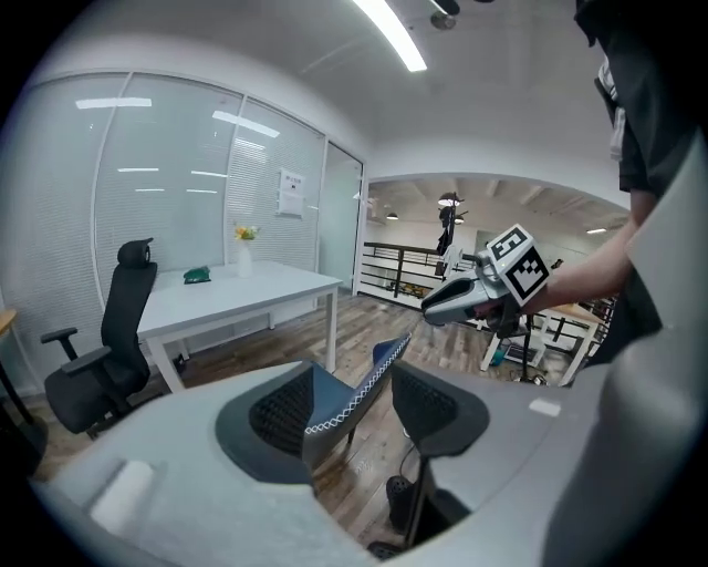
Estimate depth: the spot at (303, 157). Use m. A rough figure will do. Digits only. 1.69
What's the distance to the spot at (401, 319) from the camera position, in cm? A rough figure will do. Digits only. 228
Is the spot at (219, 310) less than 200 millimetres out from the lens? no
